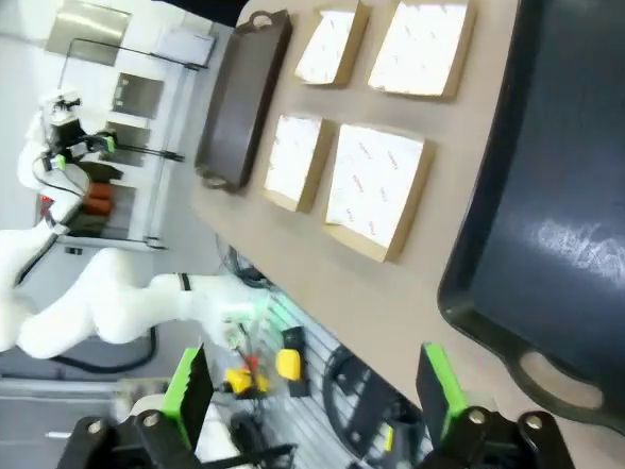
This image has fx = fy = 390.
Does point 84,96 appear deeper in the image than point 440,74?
yes
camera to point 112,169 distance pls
approximately 3.59 m
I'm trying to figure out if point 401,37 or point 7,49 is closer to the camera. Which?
point 401,37
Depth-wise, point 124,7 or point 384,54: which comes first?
point 384,54
